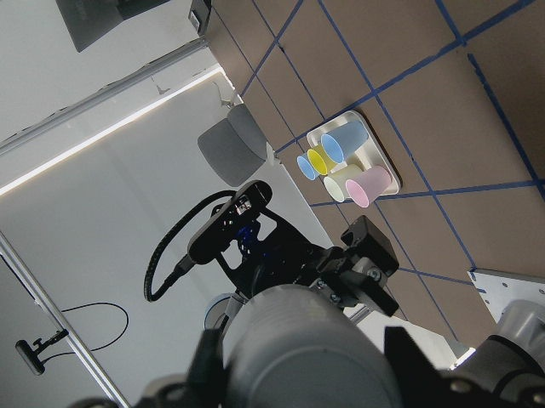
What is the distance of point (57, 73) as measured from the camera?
2219mm

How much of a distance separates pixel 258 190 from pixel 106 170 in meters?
2.295

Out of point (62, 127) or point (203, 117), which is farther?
point (203, 117)

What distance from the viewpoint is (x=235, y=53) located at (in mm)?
1253

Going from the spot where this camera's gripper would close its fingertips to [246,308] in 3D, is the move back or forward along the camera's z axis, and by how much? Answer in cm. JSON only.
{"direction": "forward", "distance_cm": 2.4}

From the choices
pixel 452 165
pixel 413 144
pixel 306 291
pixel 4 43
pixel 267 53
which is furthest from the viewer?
pixel 4 43

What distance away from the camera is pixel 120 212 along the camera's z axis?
2411 millimetres

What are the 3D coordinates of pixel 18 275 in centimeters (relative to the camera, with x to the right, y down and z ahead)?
(-81.3, 22.8, 125.3)

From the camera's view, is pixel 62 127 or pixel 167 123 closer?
pixel 62 127

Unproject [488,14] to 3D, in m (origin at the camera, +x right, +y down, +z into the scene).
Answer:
(0.272, -0.242, 0.501)

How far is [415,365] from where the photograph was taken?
123 mm

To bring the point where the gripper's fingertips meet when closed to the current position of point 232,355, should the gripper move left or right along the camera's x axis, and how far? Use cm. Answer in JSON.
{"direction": "left", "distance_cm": 2.6}

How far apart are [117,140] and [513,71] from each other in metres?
2.274

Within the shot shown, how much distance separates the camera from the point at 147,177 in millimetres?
2451

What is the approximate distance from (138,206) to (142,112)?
574mm

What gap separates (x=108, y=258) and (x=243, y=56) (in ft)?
5.546

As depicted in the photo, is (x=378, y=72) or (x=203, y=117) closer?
(x=378, y=72)

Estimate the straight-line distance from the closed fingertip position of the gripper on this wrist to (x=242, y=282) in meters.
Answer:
0.173

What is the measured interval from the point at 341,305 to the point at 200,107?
2.424m

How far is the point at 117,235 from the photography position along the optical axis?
2.410 m

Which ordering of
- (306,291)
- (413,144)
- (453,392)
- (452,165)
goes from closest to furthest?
(453,392) < (306,291) < (452,165) < (413,144)

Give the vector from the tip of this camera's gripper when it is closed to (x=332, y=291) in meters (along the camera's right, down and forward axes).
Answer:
(0.025, -0.002, 0.091)

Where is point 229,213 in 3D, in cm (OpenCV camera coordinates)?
(-3.7, 0.8, 32.3)

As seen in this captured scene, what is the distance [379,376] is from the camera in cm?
12.2

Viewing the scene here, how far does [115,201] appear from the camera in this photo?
7.882 feet

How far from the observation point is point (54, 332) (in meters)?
1.382

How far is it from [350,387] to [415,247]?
939mm
